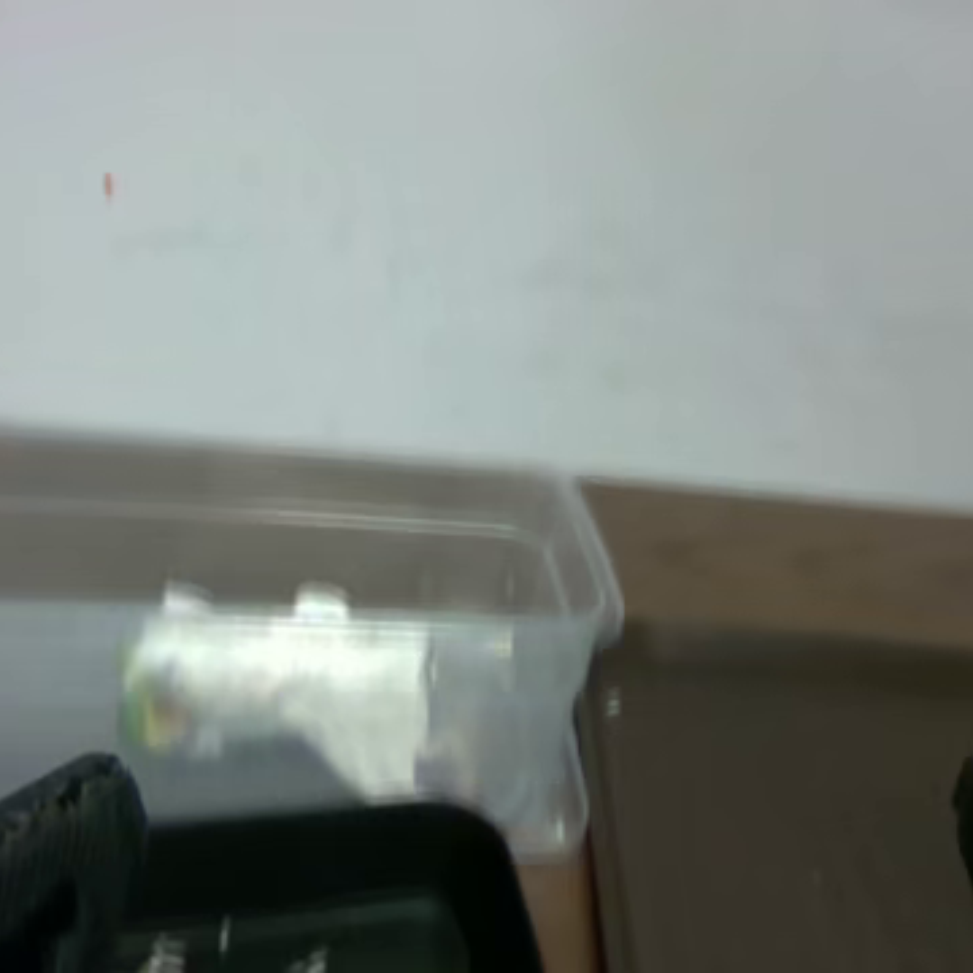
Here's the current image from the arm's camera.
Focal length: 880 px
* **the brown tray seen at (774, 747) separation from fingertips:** 339mm
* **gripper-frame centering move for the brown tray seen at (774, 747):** right 107mm and down 214mm
